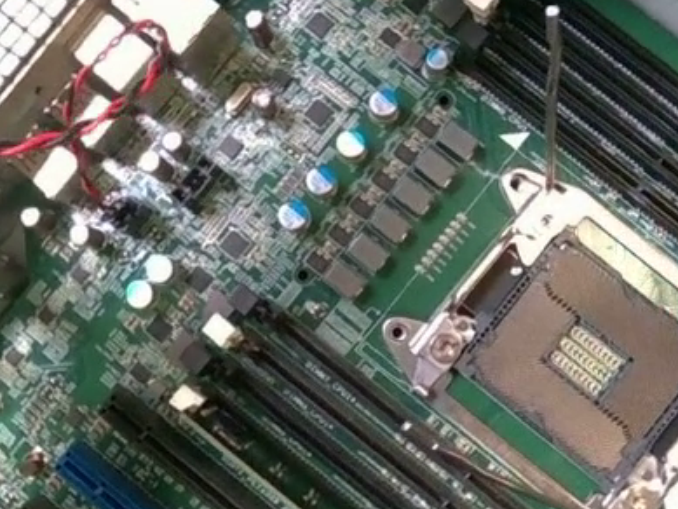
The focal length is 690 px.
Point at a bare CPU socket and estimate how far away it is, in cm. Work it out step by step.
Pixel: (589, 358)
Edge pixels: (507, 293), (667, 426)
Apparent span = √((667 − 507)² + (426 − 293)²) = 208 px
Physical span ≈ 5.9 cm
Distance from the camera = focal length × physical span ÷ apparent span = 690 × 5.9 ÷ 208 = 19.6 cm
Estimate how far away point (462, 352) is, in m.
0.197
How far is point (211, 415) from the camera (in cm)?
19.4
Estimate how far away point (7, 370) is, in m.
0.206
